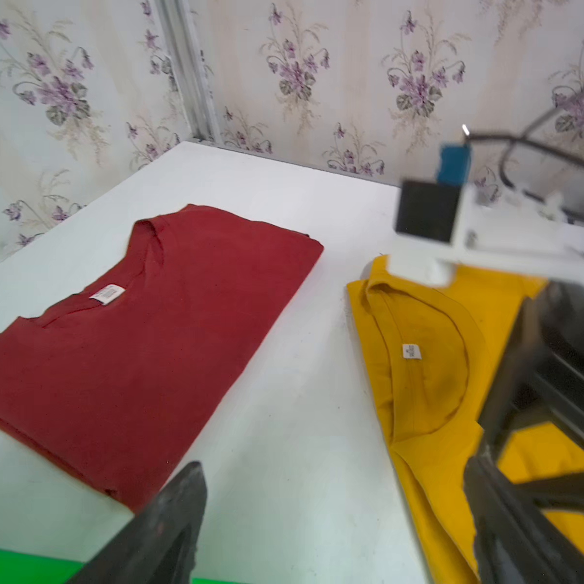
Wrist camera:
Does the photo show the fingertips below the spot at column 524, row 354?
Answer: yes
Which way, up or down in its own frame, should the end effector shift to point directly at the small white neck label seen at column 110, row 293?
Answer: down
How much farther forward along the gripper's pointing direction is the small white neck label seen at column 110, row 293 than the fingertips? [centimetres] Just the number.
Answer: 24.6
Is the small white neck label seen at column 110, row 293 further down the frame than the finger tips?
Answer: no
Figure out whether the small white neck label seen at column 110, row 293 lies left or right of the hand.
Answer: left
